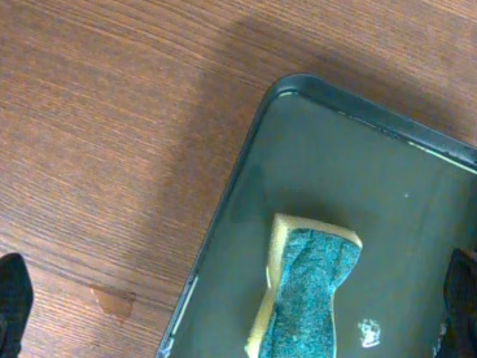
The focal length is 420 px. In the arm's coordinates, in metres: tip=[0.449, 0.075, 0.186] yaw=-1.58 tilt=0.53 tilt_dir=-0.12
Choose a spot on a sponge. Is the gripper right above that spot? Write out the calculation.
Sponge: pixel (315, 248)
Going straight down, the gripper lands at: (221, 195)
Offset right in the image ≈ 0.058 m
Offset up in the image ≈ -0.030 m
Image right, in the arm's axes = (cos(yaw), sin(yaw)) = (cos(-1.58), sin(-1.58)) = (-0.009, -1.000)
Image up, in the arm's axes = (-sin(yaw), cos(yaw)) = (1.000, -0.009)
Move = offset right × image right + offset up × image up = 0.058 × (-0.009, -1.000) + (-0.030) × (1.000, -0.009) = (-0.031, -0.058) m
Goal = tip + move = (0.449, 0.075) + (-0.031, -0.058) = (0.418, 0.017) m
Distance to move = √((-0.031)² + (-0.058)²) = 0.066 m
Lined up (within 0.02 m)? 0.066 ≥ 0.02, so no
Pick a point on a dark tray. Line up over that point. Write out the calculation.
Dark tray: pixel (345, 165)
Going straight down, the gripper lands at: (221, 195)
Offset right in the image ≈ 0.086 m
Offset up in the image ≈ 0.021 m
Image right, in the arm's axes = (cos(yaw), sin(yaw)) = (cos(-1.58), sin(-1.58)) = (-0.009, -1.000)
Image up, in the arm's axes = (-sin(yaw), cos(yaw)) = (1.000, -0.009)
Move = offset right × image right + offset up × image up = 0.086 × (-0.009, -1.000) + 0.021 × (1.000, -0.009) = (0.020, -0.086) m
Goal = tip + move = (0.449, 0.075) + (0.020, -0.086) = (0.469, -0.011) m
Distance to move = √(0.020² + (-0.086)²) = 0.088 m
Lined up already (within 0.02 m)? 0.088 ≥ 0.02, so no
